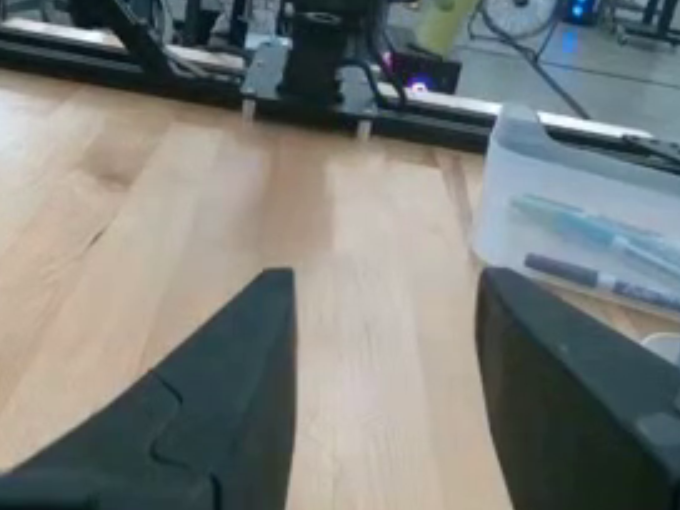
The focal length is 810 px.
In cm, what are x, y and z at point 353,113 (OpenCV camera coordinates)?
(1.2, -13.7, 78.3)

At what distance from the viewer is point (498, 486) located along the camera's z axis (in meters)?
0.39

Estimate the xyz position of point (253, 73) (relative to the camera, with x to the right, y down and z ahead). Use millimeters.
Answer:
(-86, -179, 788)

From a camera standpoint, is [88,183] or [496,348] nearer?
[496,348]

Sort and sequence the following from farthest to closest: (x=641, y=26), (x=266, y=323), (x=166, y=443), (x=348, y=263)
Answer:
1. (x=641, y=26)
2. (x=348, y=263)
3. (x=266, y=323)
4. (x=166, y=443)

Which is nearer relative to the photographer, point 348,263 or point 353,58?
point 348,263

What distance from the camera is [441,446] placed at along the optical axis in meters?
0.41

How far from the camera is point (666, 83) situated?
4.13 metres

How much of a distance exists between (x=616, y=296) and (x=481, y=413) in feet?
0.62

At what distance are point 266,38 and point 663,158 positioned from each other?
413mm

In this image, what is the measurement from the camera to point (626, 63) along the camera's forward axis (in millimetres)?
4248

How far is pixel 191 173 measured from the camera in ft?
2.12

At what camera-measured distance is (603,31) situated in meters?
4.46

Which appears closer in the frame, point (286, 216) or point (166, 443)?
point (166, 443)

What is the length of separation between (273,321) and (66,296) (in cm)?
40.1

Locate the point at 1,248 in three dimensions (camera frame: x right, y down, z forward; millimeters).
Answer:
(-210, -4, 494)

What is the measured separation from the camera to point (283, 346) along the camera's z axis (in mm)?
89

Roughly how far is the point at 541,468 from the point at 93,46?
0.82 metres

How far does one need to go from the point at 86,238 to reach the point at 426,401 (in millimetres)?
242

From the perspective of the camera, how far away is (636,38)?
14.983 ft

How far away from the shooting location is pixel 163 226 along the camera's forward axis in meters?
0.56

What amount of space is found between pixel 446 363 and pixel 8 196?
319 millimetres

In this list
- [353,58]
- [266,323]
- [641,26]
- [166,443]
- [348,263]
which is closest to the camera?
[166,443]
